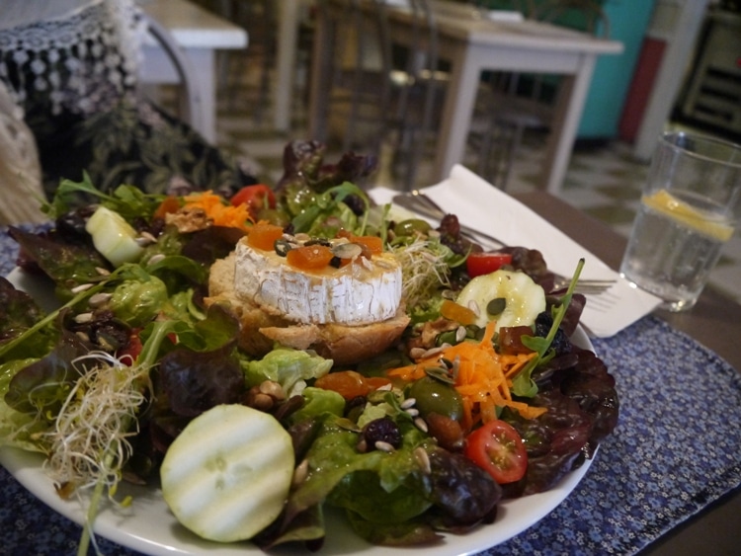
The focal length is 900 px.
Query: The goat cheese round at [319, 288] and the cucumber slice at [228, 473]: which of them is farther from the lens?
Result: goat cheese round
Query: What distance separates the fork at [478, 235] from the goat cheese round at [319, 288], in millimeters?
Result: 182
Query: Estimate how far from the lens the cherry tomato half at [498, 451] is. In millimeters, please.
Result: 349
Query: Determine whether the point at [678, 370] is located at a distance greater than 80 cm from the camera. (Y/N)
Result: N
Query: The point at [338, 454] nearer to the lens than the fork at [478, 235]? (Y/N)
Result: Y
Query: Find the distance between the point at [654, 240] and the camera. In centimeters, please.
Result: 55.2
